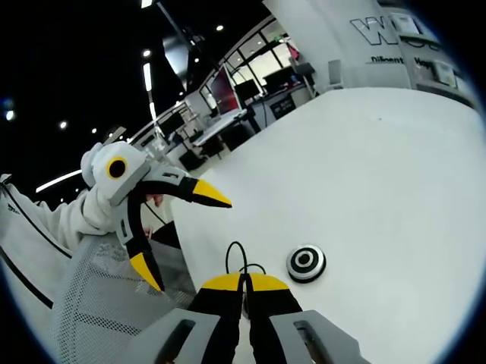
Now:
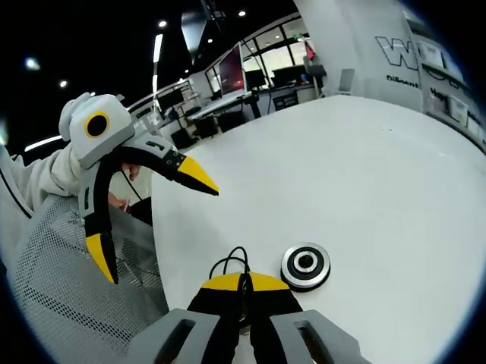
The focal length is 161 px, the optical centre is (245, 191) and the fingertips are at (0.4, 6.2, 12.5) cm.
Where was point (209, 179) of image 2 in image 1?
[222, 195]
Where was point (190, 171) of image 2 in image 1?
[204, 191]
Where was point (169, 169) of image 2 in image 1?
[186, 193]
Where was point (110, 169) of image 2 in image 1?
[137, 201]
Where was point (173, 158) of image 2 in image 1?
[187, 183]
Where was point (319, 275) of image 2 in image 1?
[316, 268]
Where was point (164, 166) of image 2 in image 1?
[181, 191]
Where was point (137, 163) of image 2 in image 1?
[158, 193]
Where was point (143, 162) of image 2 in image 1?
[163, 191]
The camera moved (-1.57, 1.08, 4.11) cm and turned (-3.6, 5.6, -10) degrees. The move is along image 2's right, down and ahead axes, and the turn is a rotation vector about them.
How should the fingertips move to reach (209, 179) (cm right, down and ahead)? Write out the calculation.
Same point in image 1: (222, 195)
Lens distortion: small
With the camera's turn undone = (222, 195) rotated by (3.6, -5.6, 10) degrees = (206, 179)
Parallax in x = 206 - 209 = -3 px, too small to triangulate
Depth by eye: about 15.5 cm
Right of the camera = (x - centre x) * depth / focal length = (209 - 245) * 15.5 / 161 = -3.5 cm
Down from the camera = (y - centre y) * depth / focal length = (179 - 191) * 15.5 / 161 = -1.2 cm
From the fingertips = (right, down, depth) - fingertips = (-3.5, -1.2, 15.5) - (0.4, 6.2, 12.5) = (-3.9, -7.4, 3.0) cm
Would closing now pinch that exact spot? no
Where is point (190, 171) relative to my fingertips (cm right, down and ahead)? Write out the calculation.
Same point in image 1: (204, 191)
Lens distortion: too large to triangulate
Depth by eye: about 15.1 cm
Right of the camera: about -5.3 cm
Down from the camera: about -2.0 cm
From the fingertips = (right, down, depth) - fingertips = (-5.3, -2.0, 15.1) - (0.4, 6.2, 12.5) = (-5.7, -8.2, 2.6) cm
Would closing now pinch that exact spot? no
